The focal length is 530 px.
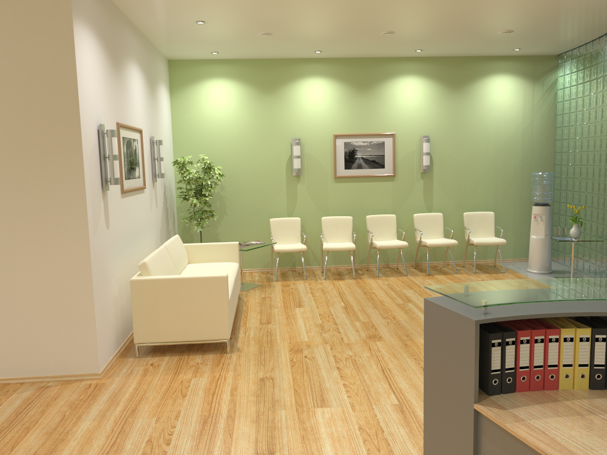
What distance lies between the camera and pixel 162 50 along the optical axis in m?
7.34

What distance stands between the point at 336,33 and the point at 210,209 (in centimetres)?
335

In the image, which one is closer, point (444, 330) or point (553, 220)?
point (444, 330)

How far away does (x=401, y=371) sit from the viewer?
14.3ft

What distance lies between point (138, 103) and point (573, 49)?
6434 mm

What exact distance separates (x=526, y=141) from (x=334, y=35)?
3.86 metres

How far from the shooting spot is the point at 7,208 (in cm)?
416

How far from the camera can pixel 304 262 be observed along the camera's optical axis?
793cm

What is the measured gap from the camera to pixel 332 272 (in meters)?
8.31

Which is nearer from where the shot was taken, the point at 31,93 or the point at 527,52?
the point at 31,93

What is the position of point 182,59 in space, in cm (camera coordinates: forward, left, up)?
(803, 184, 257)

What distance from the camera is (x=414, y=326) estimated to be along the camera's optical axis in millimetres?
5532

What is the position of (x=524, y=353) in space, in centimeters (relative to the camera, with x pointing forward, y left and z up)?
(232, -97, -55)

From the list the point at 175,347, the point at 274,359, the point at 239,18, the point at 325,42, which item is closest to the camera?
the point at 274,359

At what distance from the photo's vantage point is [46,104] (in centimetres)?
409

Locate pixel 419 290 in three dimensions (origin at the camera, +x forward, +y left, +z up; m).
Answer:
(7.08, -1.57, -0.84)

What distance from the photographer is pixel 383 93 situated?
8.32 metres

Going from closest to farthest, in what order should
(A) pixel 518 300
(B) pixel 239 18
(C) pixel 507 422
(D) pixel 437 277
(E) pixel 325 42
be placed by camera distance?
(C) pixel 507 422, (A) pixel 518 300, (B) pixel 239 18, (E) pixel 325 42, (D) pixel 437 277

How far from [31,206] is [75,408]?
1.61 metres

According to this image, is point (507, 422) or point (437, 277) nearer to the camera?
point (507, 422)

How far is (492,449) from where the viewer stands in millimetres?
2172

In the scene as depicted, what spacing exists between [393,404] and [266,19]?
14.2 feet

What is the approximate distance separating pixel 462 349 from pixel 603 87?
20.9 ft
